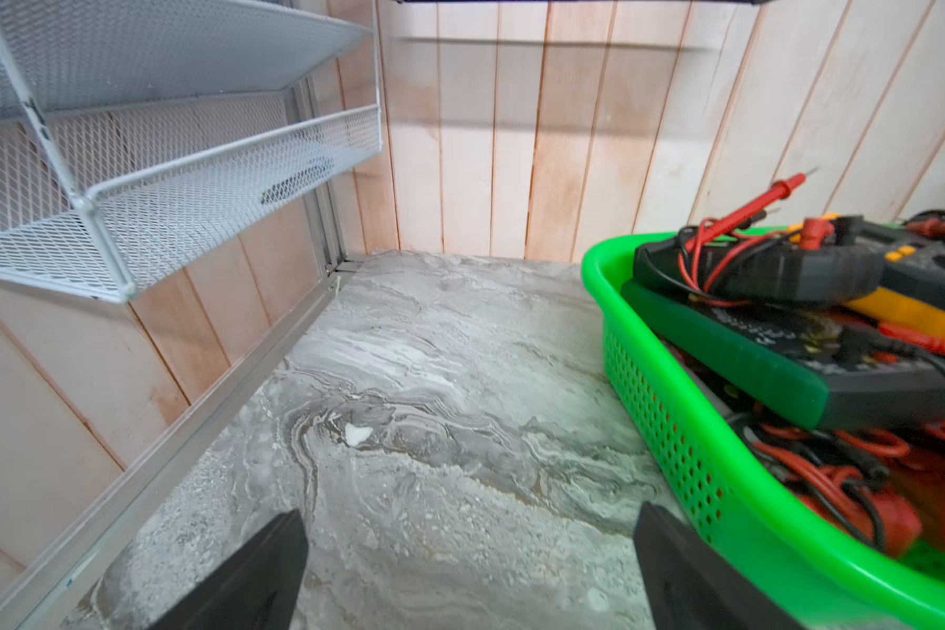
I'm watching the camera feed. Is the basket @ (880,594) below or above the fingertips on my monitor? below
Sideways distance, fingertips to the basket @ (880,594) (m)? right 0.12
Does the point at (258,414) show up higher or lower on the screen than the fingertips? higher
